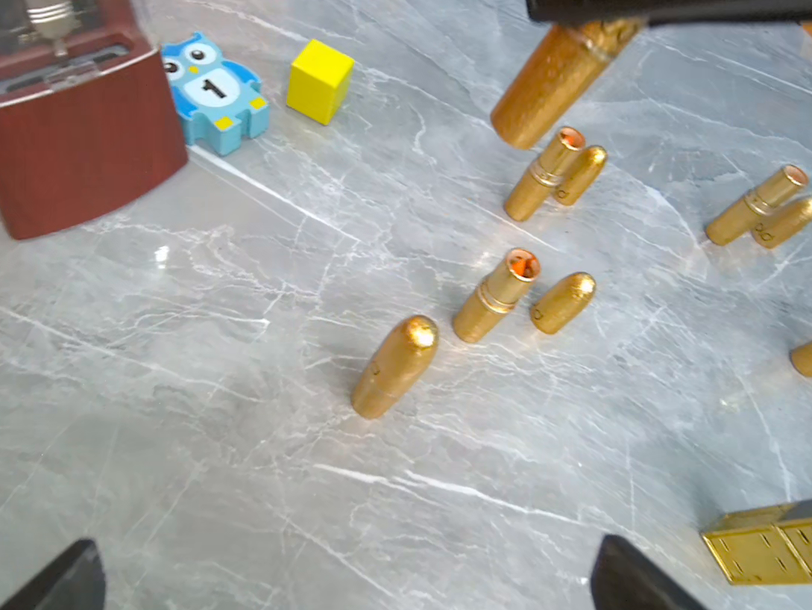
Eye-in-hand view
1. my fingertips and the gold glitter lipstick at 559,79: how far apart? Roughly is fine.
Estimated at 0.13 m.
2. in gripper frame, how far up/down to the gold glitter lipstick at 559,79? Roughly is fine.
Go 0.07 m up.
